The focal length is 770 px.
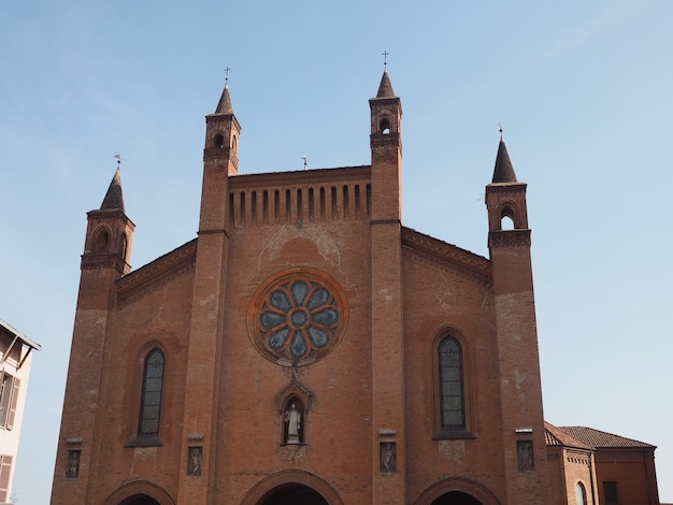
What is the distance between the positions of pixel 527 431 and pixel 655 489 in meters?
20.7

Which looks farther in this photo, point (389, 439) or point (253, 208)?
point (253, 208)

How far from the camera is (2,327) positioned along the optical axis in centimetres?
2155

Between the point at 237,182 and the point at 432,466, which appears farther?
the point at 237,182

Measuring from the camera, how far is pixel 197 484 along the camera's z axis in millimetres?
21828

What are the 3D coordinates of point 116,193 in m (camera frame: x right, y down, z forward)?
(-7.73, -2.06, 26.98)

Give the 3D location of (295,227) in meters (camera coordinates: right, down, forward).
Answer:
(-1.34, -0.82, 24.83)

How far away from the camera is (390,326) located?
22500 millimetres

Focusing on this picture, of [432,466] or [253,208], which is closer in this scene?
[432,466]

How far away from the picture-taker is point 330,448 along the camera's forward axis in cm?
2212

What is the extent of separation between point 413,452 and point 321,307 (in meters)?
5.26

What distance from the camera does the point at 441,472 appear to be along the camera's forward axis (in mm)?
21344

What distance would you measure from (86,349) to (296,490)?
812cm

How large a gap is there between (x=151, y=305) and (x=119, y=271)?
182 cm

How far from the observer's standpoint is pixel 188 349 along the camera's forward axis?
2348cm

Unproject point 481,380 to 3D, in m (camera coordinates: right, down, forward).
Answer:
(4.18, 3.71, 22.19)

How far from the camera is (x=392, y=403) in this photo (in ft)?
71.2

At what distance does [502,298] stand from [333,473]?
6994mm

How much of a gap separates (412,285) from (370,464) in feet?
18.1

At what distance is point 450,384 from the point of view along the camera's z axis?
73.8 feet

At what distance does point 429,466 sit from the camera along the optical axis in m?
21.5
